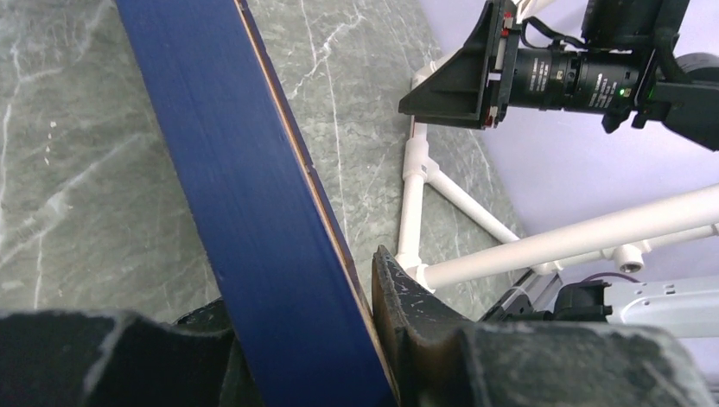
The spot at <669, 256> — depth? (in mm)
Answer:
660 mm
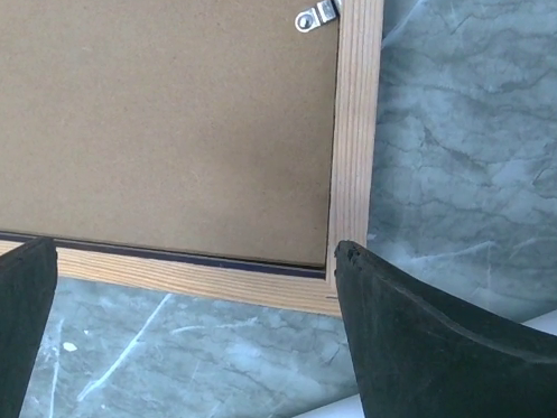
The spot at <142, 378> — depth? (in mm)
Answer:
253 mm
